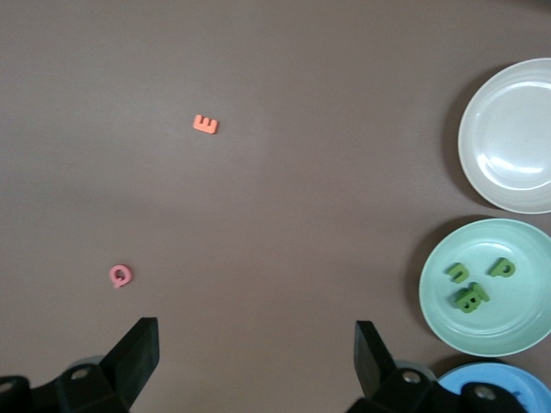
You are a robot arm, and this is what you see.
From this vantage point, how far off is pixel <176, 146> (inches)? Approximately 19.4 in
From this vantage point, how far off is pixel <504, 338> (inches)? Approximately 18.7 in
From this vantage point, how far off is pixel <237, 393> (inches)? Approximately 21.0 in
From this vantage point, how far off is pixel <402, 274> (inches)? Approximately 19.3 in
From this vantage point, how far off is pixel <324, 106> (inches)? Approximately 18.5 in
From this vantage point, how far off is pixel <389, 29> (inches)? Approximately 17.7 in
